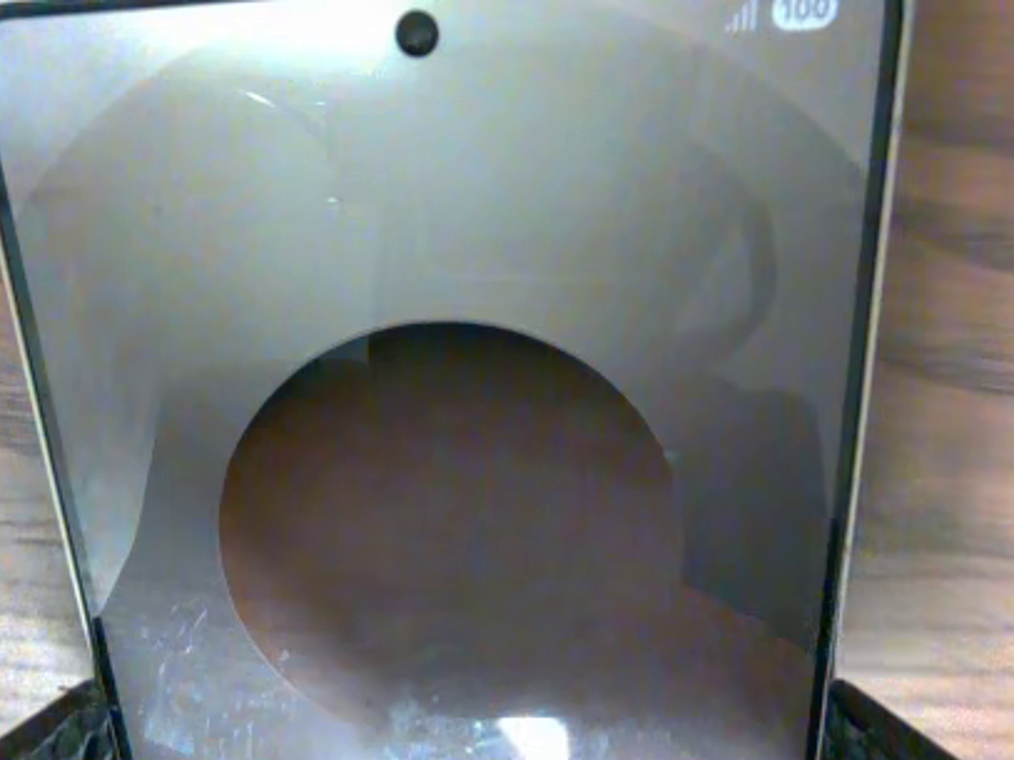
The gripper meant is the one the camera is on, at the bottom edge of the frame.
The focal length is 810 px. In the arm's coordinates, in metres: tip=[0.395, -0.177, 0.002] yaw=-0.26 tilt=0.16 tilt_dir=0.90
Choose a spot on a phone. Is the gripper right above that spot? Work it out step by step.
Phone: pixel (437, 247)
Where the gripper would land: (444, 735)
Error right in the picture: about -0.002 m
Error up in the picture: about 0.056 m
Picture right, in the arm's axes = (cos(yaw), sin(yaw)) = (cos(-0.26), sin(-0.26)) = (0.966, -0.257)
Picture up, in the arm's axes = (-sin(yaw), cos(yaw)) = (0.257, 0.966)
Move = error right * picture right + error up * picture up = -0.002 * (0.966, -0.257) + 0.056 * (0.257, 0.966) = (0.012, 0.055) m
New position = tip + move = (0.395, -0.177) + (0.012, 0.055) = (0.407, -0.122) m
Length of the move = sqrt(0.012^2 + 0.055^2) = 0.056 m
Lined up (within 0.02 m)? 0.056 >= 0.02, so no
